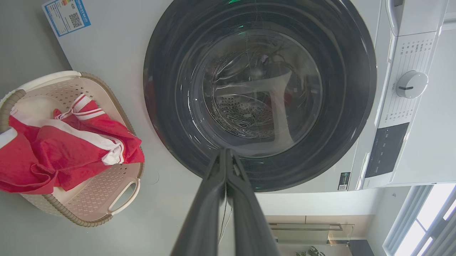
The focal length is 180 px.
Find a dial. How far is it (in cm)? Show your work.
Position in the image: (411, 84)
Opposite edges: (405, 98), (417, 71)
Span in pixels = √((417 − 405)² + (98 − 71)²) = 30 px
Actual span ≈ 5.0 cm
Distance from the camera = focal length × actual span ÷ span in pixels = 180 × 5.0 ÷ 30 = 30.0 cm
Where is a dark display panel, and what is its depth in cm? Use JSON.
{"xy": [386, 149], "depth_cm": 39.1}
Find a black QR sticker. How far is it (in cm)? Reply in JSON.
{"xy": [343, 181], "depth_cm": 44.4}
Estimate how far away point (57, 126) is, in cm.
35.4
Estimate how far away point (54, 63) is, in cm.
39.8
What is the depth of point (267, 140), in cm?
46.1
